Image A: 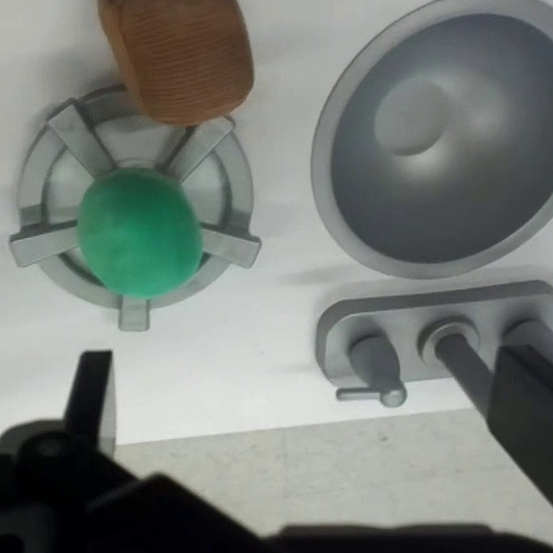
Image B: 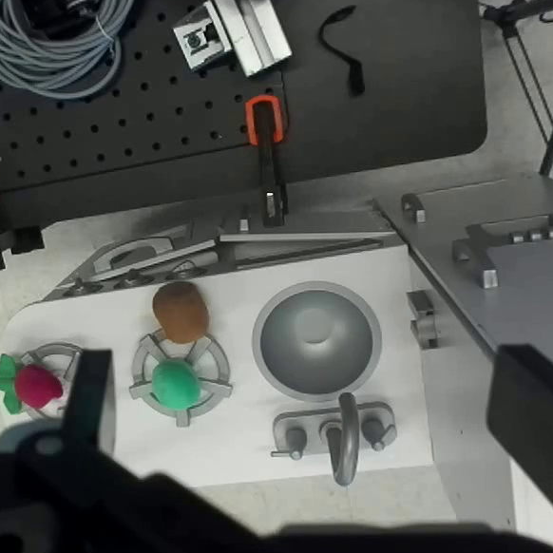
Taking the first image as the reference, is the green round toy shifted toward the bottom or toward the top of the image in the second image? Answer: toward the bottom
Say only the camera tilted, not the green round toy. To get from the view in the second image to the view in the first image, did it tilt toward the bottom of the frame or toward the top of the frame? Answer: toward the bottom of the frame
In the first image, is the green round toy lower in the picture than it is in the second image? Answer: no
